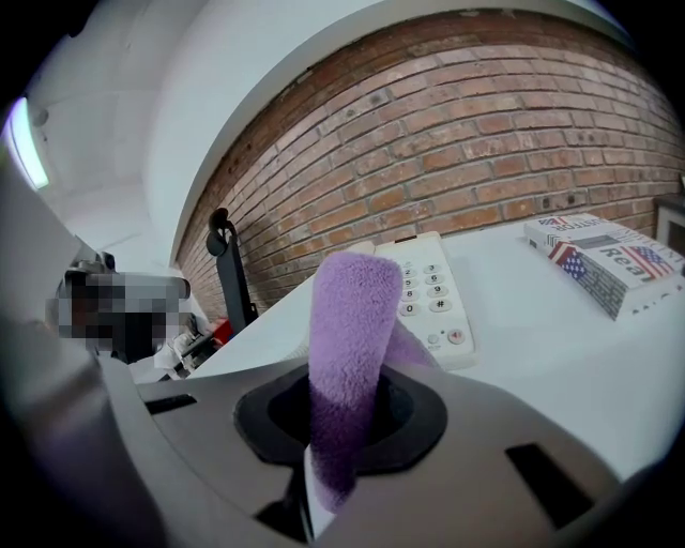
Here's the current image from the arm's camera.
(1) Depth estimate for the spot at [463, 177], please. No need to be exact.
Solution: 13 in.
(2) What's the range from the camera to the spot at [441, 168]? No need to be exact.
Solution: 14 in.
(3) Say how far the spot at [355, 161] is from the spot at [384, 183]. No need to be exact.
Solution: 4 in.
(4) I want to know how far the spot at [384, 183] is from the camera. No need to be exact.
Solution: 17 in.
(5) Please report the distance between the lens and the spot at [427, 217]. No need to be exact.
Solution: 17 in.
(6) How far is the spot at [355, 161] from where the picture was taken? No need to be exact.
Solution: 17 in.
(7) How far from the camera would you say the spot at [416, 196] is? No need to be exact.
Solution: 16 in.
